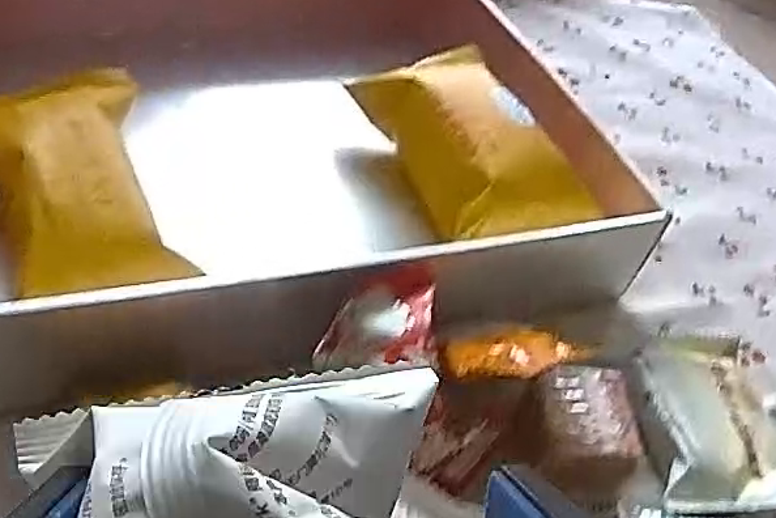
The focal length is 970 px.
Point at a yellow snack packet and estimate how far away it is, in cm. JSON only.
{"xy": [485, 169], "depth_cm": 34.9}
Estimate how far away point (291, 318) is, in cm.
29.9
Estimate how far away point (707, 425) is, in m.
0.316
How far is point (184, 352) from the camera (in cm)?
29.2
